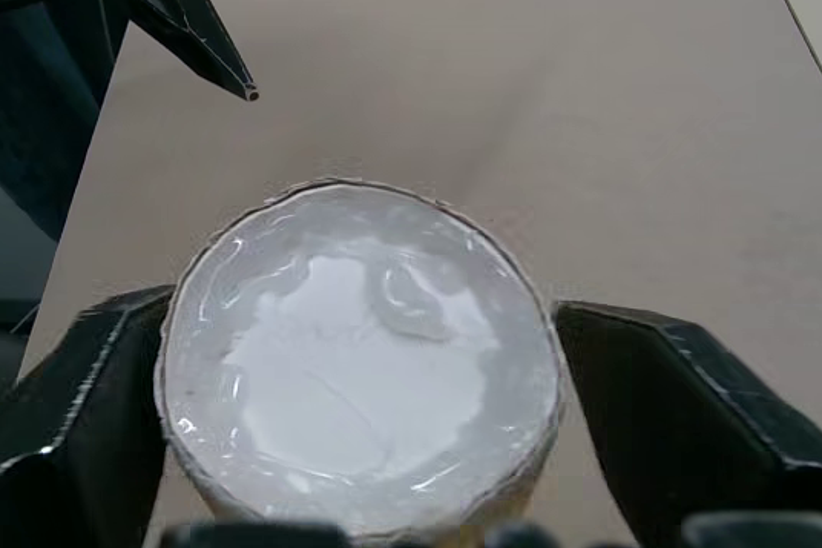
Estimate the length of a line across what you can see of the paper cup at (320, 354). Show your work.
True span ≈ 5.7 cm
Edge pixels: (166, 320), (560, 408)
Span in pixels = √((560 − 166)² + (408 − 320)²) = 404 px
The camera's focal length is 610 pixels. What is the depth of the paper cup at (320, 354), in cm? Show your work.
Distance from the camera = focal length × true span ÷ span in pixels = 610 × 5.7 ÷ 404 = 8.6 cm
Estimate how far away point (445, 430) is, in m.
0.083
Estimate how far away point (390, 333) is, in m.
0.090
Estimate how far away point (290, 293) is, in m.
0.093
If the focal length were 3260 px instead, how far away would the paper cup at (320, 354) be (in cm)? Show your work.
Distance from the camera = focal length × true span ÷ span in pixels = 3260 × 5.7 ÷ 404 = 46.0 cm
